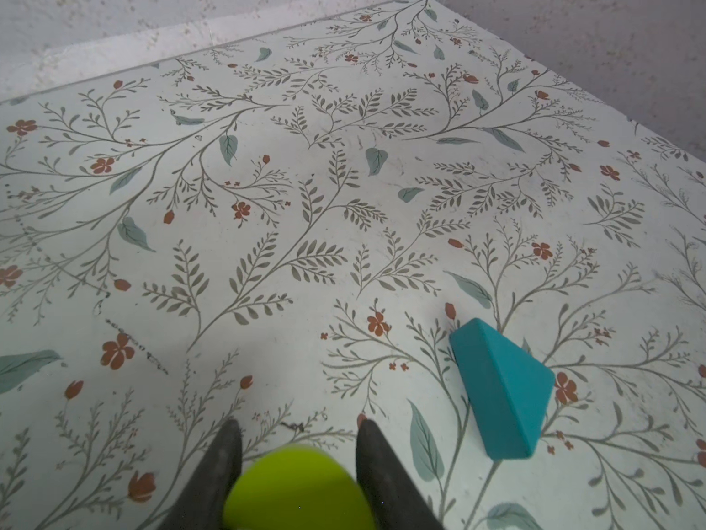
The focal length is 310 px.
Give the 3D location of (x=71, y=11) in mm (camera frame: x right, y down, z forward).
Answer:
(-236, -201, 219)

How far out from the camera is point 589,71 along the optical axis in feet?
1.302

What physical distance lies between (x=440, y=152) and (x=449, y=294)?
0.121 metres

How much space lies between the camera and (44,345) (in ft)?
0.422

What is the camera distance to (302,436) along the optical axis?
13.9 cm

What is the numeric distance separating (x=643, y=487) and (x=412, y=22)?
0.420 meters

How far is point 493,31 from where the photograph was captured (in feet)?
1.397

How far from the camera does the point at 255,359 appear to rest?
0.492 ft

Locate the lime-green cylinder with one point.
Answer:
(299,489)

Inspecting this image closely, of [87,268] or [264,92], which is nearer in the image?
[87,268]

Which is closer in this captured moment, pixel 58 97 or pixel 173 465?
pixel 173 465

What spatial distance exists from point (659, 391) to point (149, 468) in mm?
260

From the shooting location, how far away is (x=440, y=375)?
17.0 centimetres

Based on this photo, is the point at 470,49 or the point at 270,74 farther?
the point at 470,49

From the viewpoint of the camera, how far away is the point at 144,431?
0.124 meters

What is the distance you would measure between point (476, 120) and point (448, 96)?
0.036 metres

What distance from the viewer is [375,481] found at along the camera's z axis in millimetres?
73

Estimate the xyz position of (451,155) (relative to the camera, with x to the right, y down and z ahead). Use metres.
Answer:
(0.076, -0.083, 0.262)
